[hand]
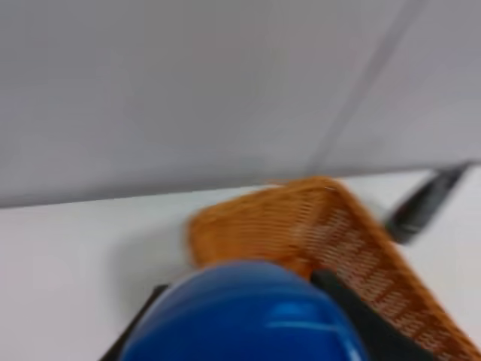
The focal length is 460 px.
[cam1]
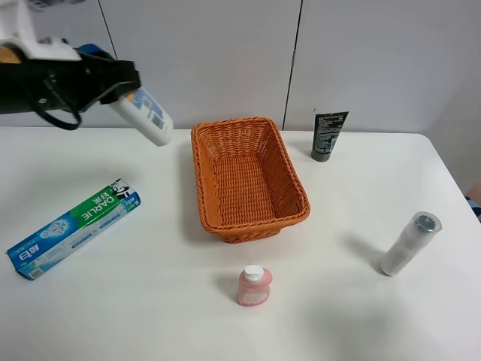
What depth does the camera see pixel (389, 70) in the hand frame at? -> Somewhere near 21.3 in.
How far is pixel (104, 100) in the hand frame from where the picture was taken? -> It's about 17.5 in away.
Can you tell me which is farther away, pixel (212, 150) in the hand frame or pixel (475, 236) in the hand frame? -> Pixel (475, 236) in the hand frame is deeper.
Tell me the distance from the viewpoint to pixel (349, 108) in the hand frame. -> Around 22.5 in.
